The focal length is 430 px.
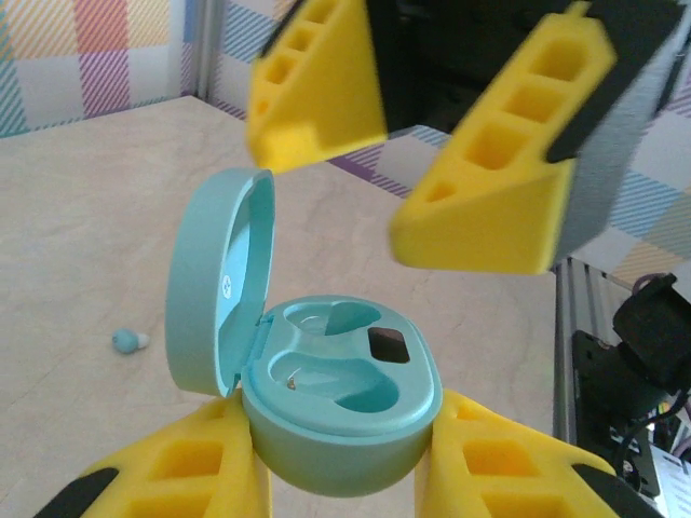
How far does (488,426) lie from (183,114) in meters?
0.753

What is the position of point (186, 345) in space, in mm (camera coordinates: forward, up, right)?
(68, -14, -24)

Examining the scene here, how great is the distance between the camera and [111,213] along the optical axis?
18.36 inches

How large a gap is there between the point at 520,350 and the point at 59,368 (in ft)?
1.483

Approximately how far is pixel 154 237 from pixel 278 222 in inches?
5.94

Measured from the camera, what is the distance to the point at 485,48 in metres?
0.137

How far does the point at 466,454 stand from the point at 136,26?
0.777 metres

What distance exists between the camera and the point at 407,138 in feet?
2.403

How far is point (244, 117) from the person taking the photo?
0.840 meters

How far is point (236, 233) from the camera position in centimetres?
10.1

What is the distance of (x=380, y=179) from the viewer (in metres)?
0.788

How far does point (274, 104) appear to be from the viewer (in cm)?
12.7

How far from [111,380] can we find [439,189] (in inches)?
12.51

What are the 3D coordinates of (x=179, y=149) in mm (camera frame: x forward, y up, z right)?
(616, 162, -233)

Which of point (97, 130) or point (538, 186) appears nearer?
point (538, 186)

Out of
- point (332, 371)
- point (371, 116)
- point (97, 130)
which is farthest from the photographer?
point (97, 130)

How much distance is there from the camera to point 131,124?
63.2 cm

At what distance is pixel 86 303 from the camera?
0.366 m

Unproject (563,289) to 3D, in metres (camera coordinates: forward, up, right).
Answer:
(0.618, -0.043, 0.328)

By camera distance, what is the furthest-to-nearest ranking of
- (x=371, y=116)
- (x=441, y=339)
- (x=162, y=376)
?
(x=441, y=339), (x=162, y=376), (x=371, y=116)

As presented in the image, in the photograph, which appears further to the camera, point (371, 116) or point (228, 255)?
point (371, 116)

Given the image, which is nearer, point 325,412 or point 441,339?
point 325,412

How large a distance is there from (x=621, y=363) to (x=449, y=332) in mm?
169
